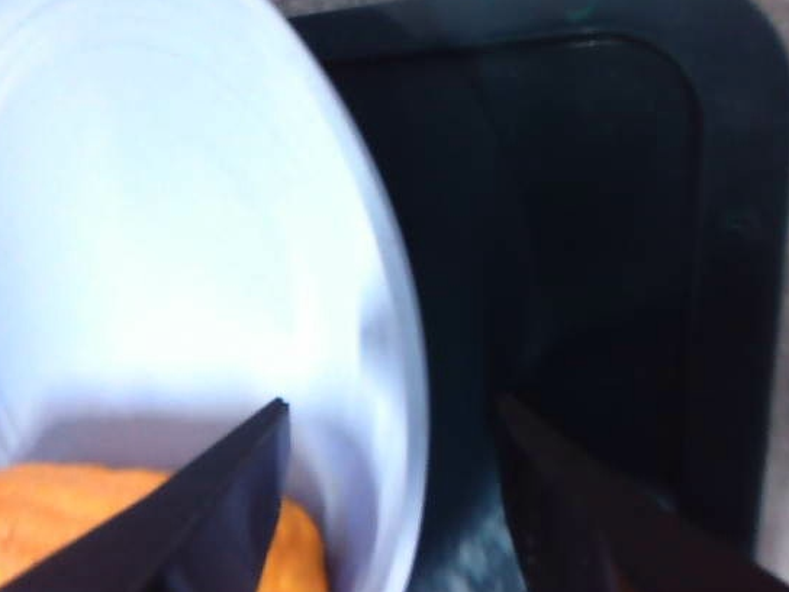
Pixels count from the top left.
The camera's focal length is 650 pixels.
**What distance separates the black tray at column 611, row 205 from the camera? Report lengths in mm.**
About 108 mm

**Give the lateral move that would center the gripper on the black tray at column 611, row 205. Report lengths in mm.**
Right by 36 mm

